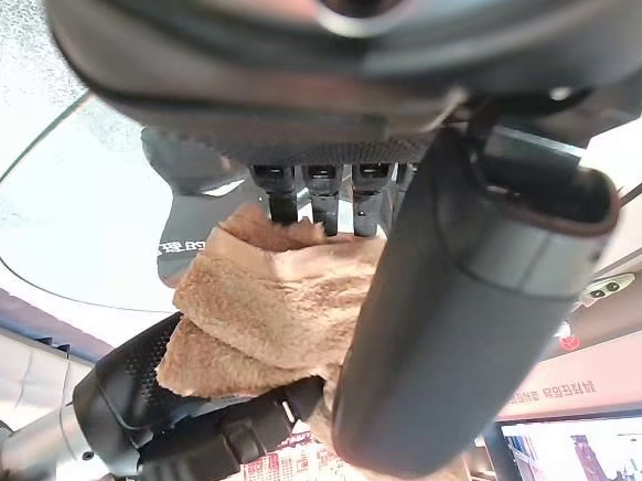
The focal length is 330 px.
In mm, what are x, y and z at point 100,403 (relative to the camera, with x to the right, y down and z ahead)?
(-135, 100, 209)

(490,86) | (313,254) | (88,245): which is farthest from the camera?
(88,245)

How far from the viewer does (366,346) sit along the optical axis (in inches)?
3.32

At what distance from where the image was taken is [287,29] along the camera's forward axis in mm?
44

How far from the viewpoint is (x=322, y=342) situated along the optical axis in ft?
0.562

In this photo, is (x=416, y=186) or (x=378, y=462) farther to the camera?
(x=378, y=462)

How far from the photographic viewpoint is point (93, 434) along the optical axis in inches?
8.07

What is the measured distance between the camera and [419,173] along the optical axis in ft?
0.206

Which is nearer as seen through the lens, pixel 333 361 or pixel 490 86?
pixel 490 86

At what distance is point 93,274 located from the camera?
1.639 ft

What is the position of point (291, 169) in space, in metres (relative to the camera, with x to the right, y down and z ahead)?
(-0.011, -0.028, 0.135)

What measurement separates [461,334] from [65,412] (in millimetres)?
254

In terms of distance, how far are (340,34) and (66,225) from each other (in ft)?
1.472

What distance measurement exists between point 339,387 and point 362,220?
72mm

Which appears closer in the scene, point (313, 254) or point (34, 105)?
point (313, 254)

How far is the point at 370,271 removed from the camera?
0.164 m

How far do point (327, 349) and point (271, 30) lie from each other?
0.506ft

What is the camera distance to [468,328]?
58mm

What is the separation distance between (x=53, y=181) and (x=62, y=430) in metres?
0.236

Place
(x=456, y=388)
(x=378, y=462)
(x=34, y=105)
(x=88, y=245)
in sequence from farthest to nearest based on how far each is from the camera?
(x=34, y=105), (x=88, y=245), (x=378, y=462), (x=456, y=388)

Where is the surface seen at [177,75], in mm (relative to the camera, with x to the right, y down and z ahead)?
(-21, -24, 50)

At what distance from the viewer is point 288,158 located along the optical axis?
8.5 cm

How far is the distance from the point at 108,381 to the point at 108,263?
325 millimetres
